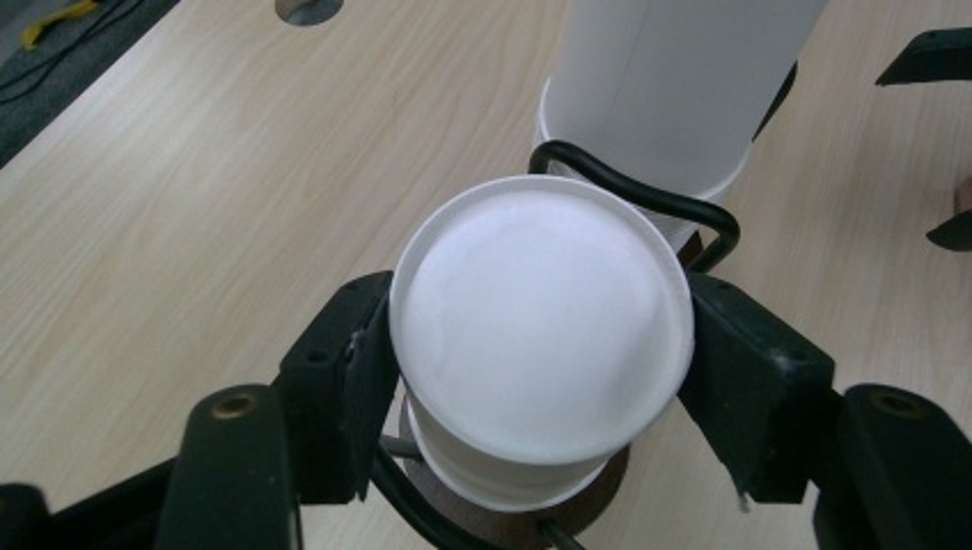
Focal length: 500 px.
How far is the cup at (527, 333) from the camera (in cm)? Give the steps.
Actual size ≈ 5.0 cm
Edge pixels: (421, 227), (631, 438)
Apparent size = √((631 − 421)² + (438 − 227)²) = 298 px
Depth = focal length × actual size / apparent size = 500 × 5.0 / 298 = 8.4 cm
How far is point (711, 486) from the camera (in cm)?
23.0
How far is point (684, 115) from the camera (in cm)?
13.0
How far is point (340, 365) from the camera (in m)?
0.07
